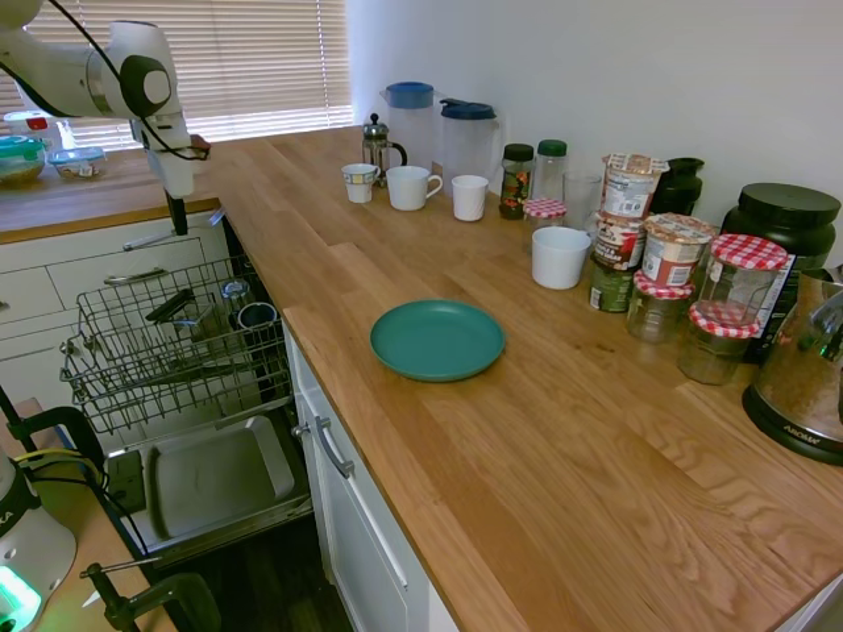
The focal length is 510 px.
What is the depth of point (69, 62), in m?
0.71
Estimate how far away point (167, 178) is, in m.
0.83
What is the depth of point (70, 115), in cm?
76.2
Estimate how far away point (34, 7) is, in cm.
54.7
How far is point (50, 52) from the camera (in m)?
0.72
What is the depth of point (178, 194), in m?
0.85
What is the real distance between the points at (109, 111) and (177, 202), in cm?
20.8
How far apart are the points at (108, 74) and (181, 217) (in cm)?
28.8
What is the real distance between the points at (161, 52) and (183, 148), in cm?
14.5
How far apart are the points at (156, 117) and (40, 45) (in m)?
0.17
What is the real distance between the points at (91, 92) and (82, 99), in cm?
2.1
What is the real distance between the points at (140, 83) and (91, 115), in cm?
9.8
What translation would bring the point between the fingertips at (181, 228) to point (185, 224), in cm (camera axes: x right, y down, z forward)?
1.3, -0.6, -1.1
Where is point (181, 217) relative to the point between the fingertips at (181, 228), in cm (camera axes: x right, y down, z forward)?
1.1, -1.6, -2.3
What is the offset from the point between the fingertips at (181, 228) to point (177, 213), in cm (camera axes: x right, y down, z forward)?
0.8, -2.2, -3.2
